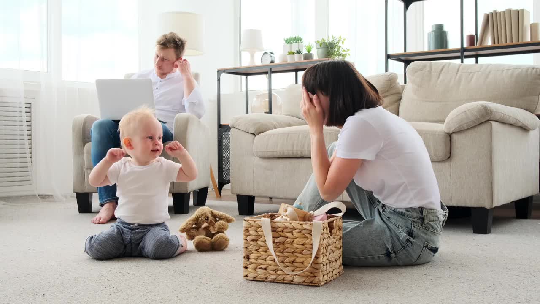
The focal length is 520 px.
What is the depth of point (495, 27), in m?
2.961
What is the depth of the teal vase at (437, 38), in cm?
314.6
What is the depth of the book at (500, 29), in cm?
294.7
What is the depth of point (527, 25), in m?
2.900
